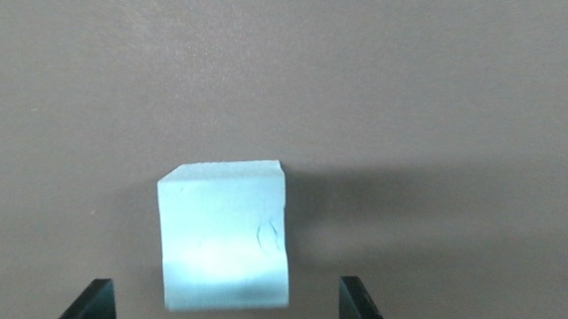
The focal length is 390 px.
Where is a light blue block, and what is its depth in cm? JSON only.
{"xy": [222, 210], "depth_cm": 16.9}
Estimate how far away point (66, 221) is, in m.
0.24
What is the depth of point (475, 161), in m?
0.23
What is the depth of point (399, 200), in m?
0.23
